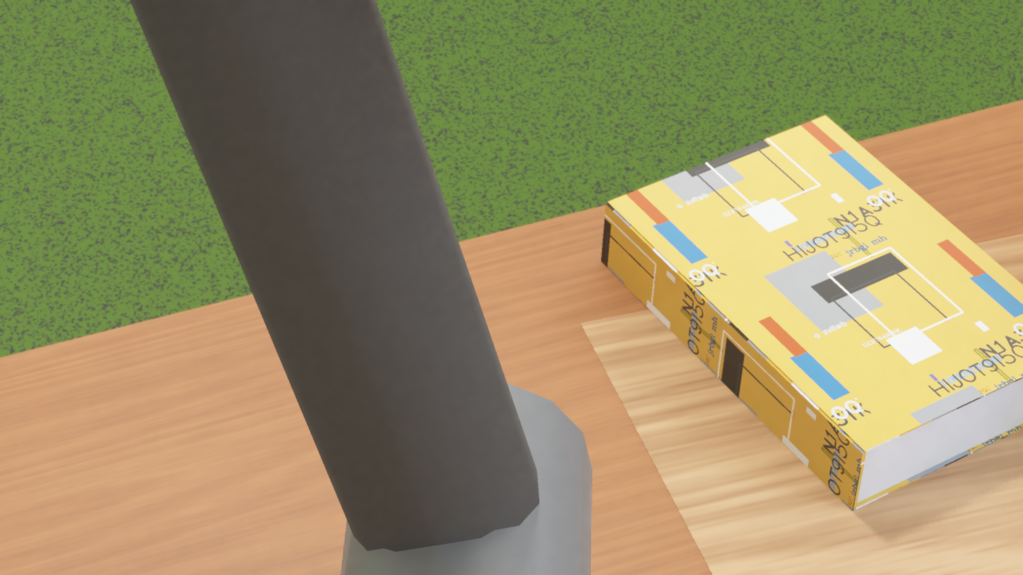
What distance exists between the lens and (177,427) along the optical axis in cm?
110.9

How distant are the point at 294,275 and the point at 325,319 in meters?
0.019

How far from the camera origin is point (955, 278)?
3.765ft

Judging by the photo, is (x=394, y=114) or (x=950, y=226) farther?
(x=950, y=226)

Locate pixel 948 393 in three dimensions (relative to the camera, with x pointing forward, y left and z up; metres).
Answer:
(1.093, -0.180, -0.044)

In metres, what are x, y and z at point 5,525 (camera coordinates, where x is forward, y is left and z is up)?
(1.064, 0.204, -0.096)

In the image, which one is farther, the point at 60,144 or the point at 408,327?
the point at 60,144

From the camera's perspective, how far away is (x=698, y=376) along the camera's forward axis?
1145 millimetres

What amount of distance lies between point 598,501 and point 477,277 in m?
0.146

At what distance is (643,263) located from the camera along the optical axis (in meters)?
1.166

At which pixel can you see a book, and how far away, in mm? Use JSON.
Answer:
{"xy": [829, 306], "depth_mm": 1130}

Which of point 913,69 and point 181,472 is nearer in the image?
point 181,472

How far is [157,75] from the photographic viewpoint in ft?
9.273

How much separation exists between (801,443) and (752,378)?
0.036 meters

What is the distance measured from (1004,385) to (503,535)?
296 millimetres

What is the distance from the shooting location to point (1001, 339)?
44.06 inches

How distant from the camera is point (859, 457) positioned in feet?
3.507

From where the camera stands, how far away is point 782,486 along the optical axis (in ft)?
3.600
